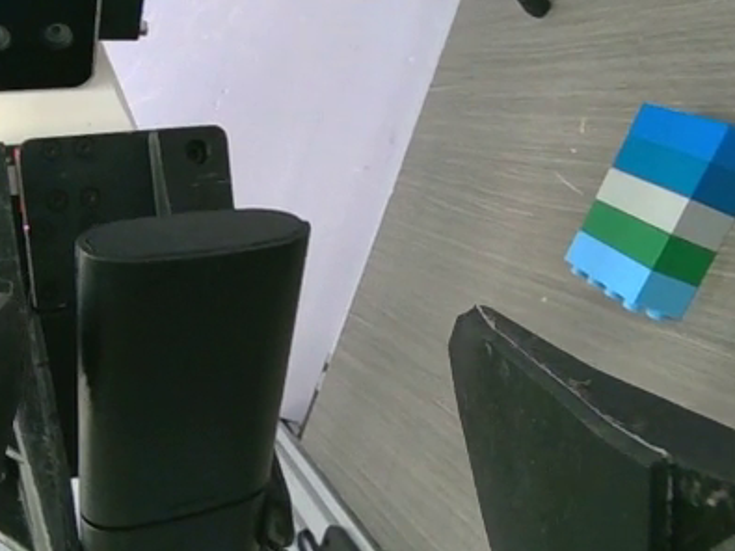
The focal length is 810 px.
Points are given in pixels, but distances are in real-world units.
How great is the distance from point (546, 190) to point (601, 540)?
0.490 m

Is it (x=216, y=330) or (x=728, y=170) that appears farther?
(x=728, y=170)

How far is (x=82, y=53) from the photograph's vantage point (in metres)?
0.232

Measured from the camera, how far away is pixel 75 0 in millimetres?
218

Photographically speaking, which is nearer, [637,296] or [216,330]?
[216,330]

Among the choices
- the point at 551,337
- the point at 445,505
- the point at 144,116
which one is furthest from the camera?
the point at 144,116

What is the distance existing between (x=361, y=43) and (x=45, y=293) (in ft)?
2.195

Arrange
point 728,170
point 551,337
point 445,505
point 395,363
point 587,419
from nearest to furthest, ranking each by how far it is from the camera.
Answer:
point 587,419, point 728,170, point 551,337, point 445,505, point 395,363

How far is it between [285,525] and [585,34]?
19.26 inches

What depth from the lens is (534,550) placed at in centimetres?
11.4

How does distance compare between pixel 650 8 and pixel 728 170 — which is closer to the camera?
pixel 728 170

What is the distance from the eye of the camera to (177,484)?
0.152 m

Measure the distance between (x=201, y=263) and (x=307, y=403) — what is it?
2.414 ft

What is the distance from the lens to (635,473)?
0.085 metres

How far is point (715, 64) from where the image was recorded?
467 millimetres

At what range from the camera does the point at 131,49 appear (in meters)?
0.737

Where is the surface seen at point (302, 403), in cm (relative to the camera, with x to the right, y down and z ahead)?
(-7.1, 13.3, 85.3)

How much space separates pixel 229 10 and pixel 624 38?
1.270 feet

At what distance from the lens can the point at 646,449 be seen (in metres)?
0.086

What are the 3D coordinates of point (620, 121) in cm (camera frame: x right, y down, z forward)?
(15.5, -9.6, 52.2)

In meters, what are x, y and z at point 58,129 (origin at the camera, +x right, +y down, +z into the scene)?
(-0.094, -0.044, 0.233)

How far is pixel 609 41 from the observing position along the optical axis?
1.818 feet

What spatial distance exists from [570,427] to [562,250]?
44.7cm
